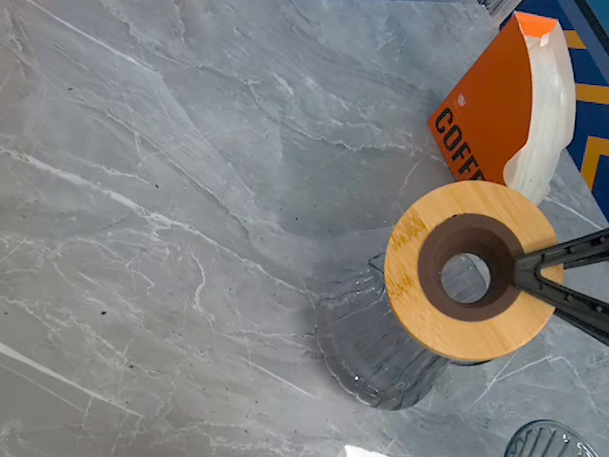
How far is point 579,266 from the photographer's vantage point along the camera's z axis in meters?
0.330

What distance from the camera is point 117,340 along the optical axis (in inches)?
13.65

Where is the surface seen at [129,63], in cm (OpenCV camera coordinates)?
(-14.0, -11.8, 46.1)

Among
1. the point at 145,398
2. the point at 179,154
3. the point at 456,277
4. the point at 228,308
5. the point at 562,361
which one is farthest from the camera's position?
the point at 562,361

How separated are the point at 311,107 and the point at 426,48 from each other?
0.691ft

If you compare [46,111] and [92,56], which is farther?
[92,56]

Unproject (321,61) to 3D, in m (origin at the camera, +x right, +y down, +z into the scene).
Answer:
(0.014, -0.146, 0.577)

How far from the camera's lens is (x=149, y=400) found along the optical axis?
0.337m

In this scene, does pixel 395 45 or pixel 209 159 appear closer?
pixel 209 159

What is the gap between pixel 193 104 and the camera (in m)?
0.471

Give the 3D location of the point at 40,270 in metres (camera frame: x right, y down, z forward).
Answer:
(-0.167, 0.026, 0.345)

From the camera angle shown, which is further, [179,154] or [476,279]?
[179,154]

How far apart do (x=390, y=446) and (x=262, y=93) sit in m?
0.303

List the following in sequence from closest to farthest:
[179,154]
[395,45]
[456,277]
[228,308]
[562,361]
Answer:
[456,277] → [228,308] → [179,154] → [562,361] → [395,45]

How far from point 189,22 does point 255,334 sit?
0.273 metres

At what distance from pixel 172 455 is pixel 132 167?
0.198m

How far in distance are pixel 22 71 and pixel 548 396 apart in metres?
0.503

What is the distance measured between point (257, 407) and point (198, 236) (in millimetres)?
125

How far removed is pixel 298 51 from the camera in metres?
0.569

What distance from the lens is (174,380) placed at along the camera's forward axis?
1.151 feet

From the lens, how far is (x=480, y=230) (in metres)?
0.340

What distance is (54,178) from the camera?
14.99 inches

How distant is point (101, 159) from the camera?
0.405 meters
